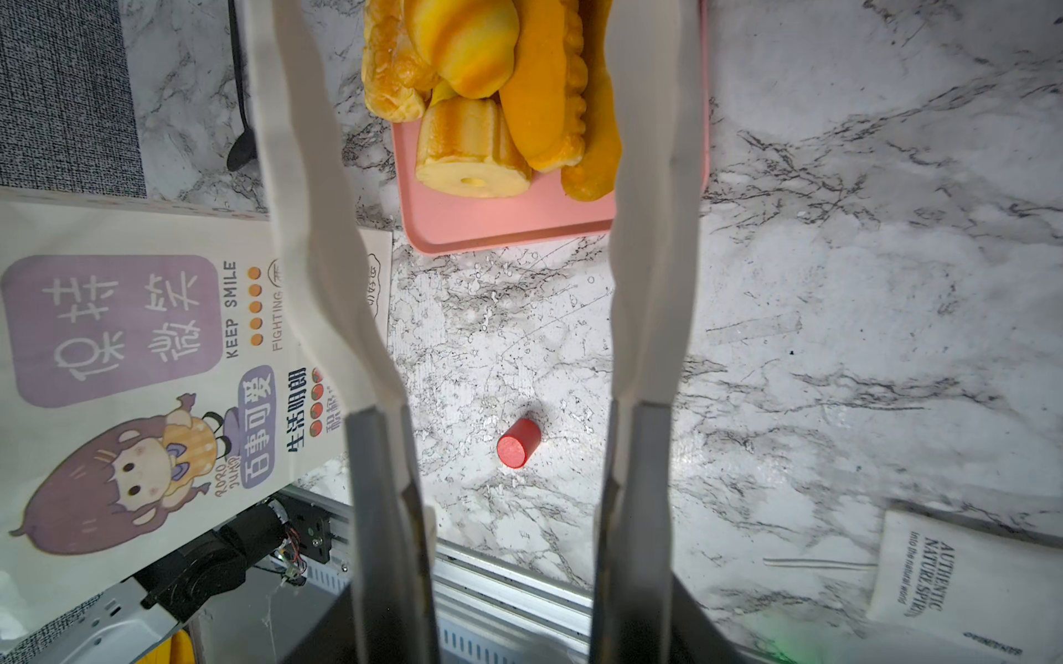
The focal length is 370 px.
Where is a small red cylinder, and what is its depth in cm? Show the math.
Pixel: (518, 441)
Edges: (503, 463), (533, 422)
Apparent span = √((533 - 503)² + (463 - 422)²) = 51 px
Physical span ≈ 4.3 cm
Distance from the camera = focal length × physical span / apparent span = 370 × 4.3 / 51 = 31.2 cm
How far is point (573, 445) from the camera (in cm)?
33.6
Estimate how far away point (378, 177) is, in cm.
38.7
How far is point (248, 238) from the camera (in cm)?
26.0
